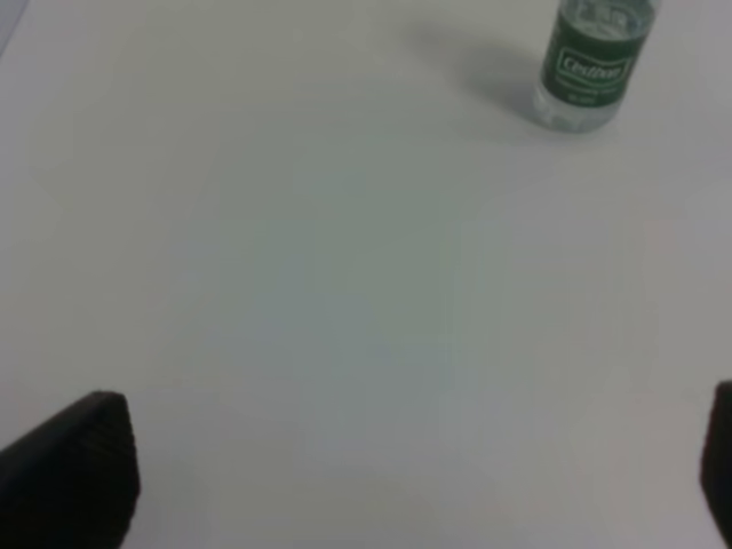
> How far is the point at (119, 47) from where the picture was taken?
20.0 inches
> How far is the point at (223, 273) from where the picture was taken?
16.2 inches
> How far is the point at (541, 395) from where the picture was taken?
14.7 inches
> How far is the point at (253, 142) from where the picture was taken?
18.3 inches
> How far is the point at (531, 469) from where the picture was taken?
13.8 inches
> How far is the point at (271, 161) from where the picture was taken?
18.0 inches
